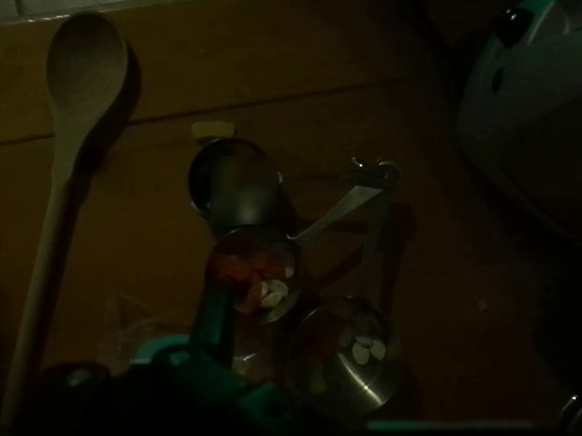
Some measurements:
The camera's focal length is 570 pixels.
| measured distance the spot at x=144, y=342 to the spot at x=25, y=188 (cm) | 14 |
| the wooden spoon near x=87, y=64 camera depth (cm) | 40 |
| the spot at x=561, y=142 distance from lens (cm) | 34 |
